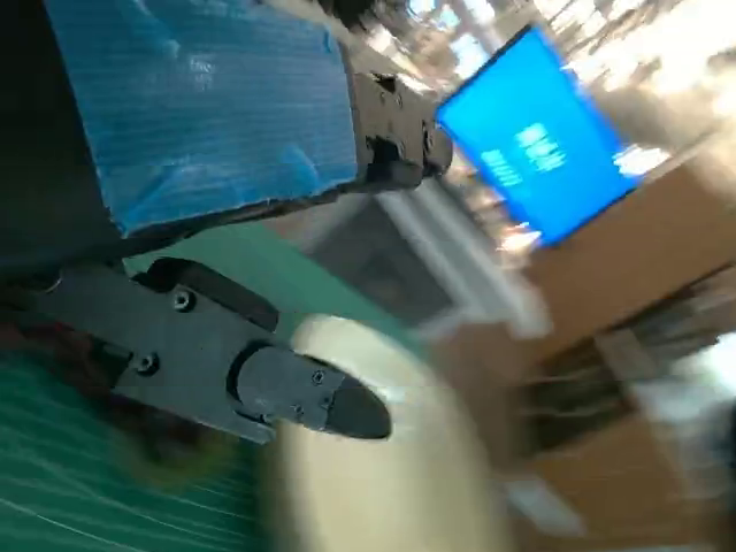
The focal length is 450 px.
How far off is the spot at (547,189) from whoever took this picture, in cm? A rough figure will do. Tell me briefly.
In this image, the depth of the spot at (547,189) is roughly 137 cm.
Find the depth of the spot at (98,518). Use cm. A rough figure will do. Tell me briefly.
The spot at (98,518) is at a depth of 21 cm.
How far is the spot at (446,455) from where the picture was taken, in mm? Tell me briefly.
The spot at (446,455) lies at roughly 428 mm from the camera.
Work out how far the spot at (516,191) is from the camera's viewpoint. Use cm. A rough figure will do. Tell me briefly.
The distance between the lens and the spot at (516,191) is 141 cm.
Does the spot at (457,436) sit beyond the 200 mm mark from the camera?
yes
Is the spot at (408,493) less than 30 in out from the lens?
yes
